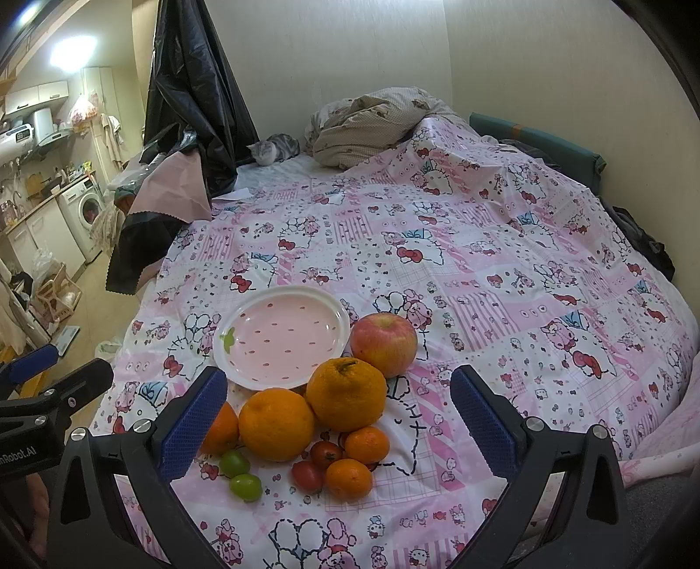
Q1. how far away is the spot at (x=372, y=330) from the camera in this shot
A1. 31.0 centimetres

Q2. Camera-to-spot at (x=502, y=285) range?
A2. 40.0 centimetres

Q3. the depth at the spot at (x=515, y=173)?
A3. 57.2 centimetres

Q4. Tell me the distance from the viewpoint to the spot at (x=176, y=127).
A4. 88.9 centimetres

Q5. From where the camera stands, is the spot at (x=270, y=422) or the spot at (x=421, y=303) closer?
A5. The spot at (x=270, y=422)

